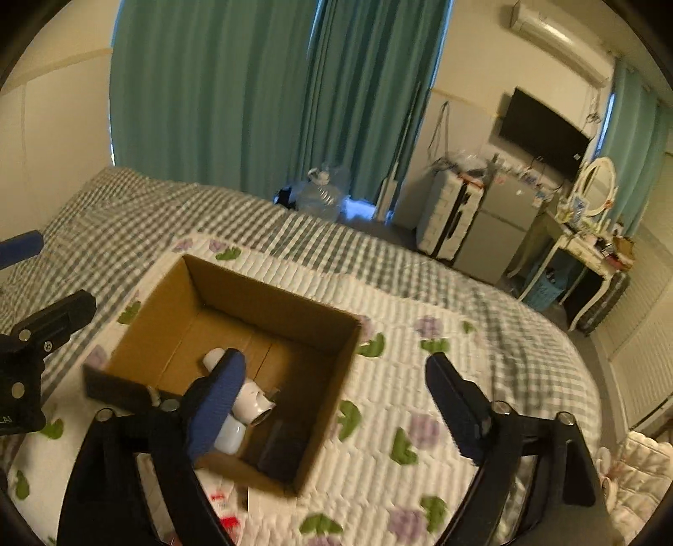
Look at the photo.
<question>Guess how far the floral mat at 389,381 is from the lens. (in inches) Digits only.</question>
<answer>12.4</answer>
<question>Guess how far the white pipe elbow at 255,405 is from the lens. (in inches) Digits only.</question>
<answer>9.5</answer>
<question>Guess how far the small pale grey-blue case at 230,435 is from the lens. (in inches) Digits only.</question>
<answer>9.2</answer>
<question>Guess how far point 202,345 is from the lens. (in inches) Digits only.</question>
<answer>12.2</answer>
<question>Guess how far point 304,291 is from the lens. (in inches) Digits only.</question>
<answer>15.5</answer>
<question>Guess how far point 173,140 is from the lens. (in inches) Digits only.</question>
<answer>33.6</answer>
